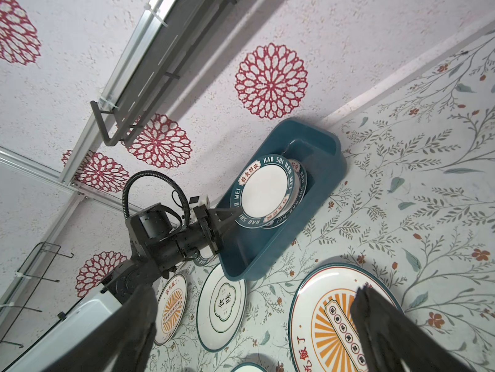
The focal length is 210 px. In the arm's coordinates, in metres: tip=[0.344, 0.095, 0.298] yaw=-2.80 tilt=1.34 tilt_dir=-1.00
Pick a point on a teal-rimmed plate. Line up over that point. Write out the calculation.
Teal-rimmed plate: pixel (322, 332)
Going straight down, the gripper lands at: (426, 357)
Error right in the image: about -0.125 m
Error up in the image: about 0.039 m
Image right, in the arm's axes = (cos(yaw), sin(yaw)) = (cos(-2.80), sin(-2.80)) = (-0.942, -0.335)
Image up, in the arm's axes = (-sin(yaw), cos(yaw)) = (0.335, -0.942)
Move = error right * image right + error up * image up = -0.125 * (-0.942, -0.335) + 0.039 * (0.335, -0.942) = (0.131, 0.005) m
Target = tip + move = (0.344, 0.095) + (0.131, 0.005) = (0.475, 0.100) m
Length of the move = sqrt(0.131^2 + 0.005^2) = 0.131 m
Already lined up (within 0.02 m)? 0.131 >= 0.02, so no
